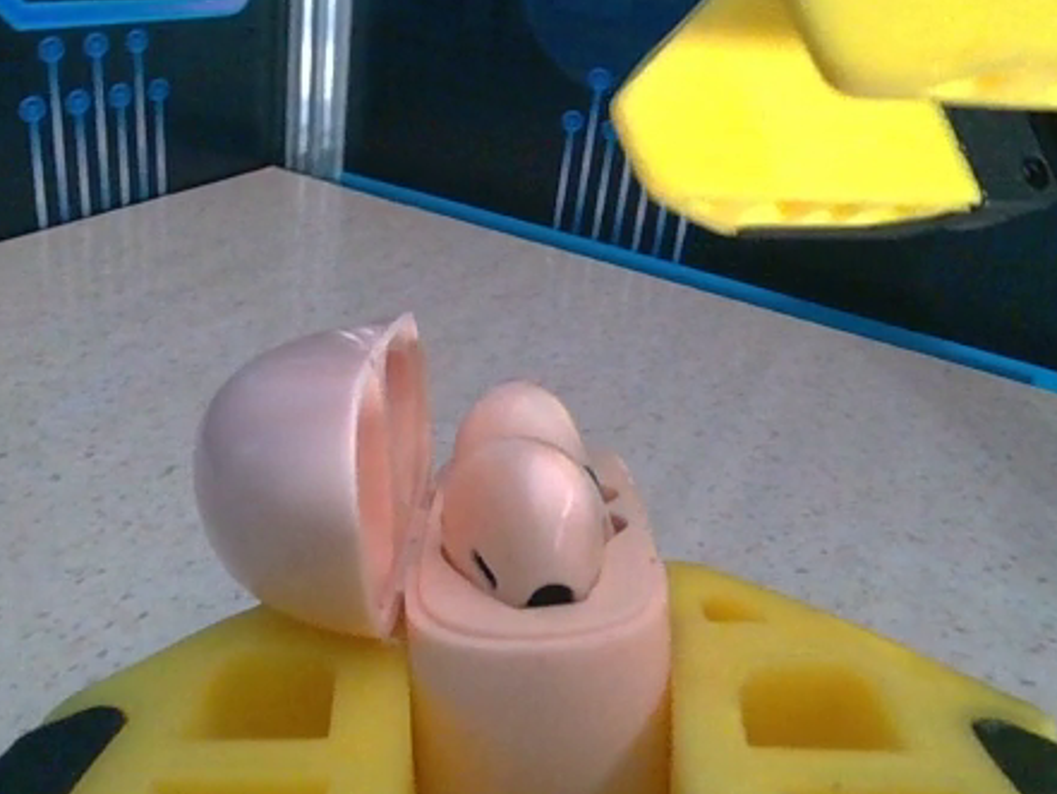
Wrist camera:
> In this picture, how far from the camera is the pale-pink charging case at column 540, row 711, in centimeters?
Roughly 6.3cm.
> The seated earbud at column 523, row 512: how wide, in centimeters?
Roughly 1.3cm.
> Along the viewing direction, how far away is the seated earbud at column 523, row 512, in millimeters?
Roughly 68mm.
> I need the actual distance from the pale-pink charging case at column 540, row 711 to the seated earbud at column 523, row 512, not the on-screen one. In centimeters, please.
Roughly 1.3cm.
